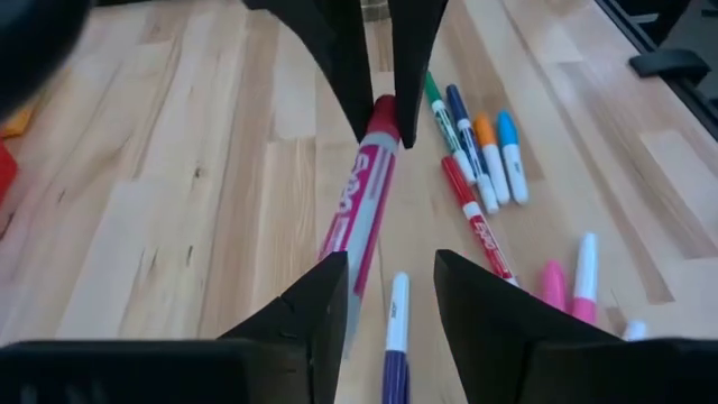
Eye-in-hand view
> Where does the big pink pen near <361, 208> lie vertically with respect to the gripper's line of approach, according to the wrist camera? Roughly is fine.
Approximately 1 centimetre up.
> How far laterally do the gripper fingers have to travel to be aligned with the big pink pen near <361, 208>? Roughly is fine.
Around 1 centimetre left.
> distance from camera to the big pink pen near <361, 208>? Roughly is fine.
Depth: 13 centimetres.
